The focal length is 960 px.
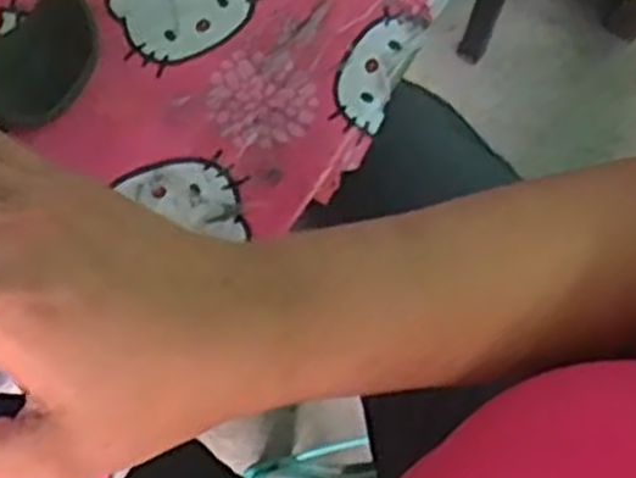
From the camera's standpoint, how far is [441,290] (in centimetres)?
32.3

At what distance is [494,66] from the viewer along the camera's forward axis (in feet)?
4.514

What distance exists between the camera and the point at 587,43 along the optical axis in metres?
1.362

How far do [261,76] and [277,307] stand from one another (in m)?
0.310

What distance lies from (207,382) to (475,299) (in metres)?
0.097

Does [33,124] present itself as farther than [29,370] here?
Yes

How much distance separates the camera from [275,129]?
571 millimetres

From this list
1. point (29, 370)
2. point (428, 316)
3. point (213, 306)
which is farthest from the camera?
point (428, 316)

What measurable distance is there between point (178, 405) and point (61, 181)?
3.02 inches

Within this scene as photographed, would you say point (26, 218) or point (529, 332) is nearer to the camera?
point (26, 218)

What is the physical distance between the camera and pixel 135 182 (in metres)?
0.565

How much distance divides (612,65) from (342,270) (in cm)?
115.5

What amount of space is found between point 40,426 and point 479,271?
0.493 feet

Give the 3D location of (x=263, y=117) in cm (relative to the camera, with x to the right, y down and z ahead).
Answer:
(-3.2, -7.2, 57.2)

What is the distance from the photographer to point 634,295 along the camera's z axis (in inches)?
13.24

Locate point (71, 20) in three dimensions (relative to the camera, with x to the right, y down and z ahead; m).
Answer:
(-0.147, -0.130, 0.568)

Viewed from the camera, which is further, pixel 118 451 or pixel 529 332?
pixel 529 332

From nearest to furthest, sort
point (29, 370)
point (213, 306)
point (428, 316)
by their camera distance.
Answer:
point (29, 370) → point (213, 306) → point (428, 316)

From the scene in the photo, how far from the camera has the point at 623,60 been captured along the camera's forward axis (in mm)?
1360

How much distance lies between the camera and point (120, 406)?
275 millimetres

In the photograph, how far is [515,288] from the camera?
0.331 m

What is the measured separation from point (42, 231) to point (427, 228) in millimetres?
130

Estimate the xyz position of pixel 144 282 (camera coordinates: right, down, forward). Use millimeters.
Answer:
(-50, 12, 277)
